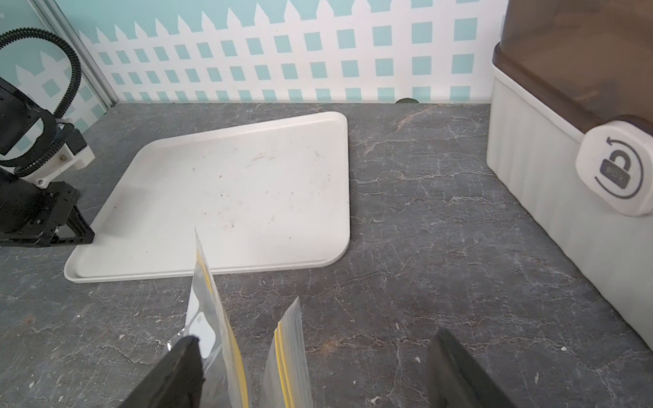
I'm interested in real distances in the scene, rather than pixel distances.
The segment joining the spot at pixel (456, 139) and the spot at pixel (376, 364) has a length of 0.30 metres.
The z-distance from the camera to the spot at pixel (247, 315) is 0.35 metres.
The vector from the spot at pixel (134, 30) to the spot at pixel (304, 19) has a length of 0.39 metres.
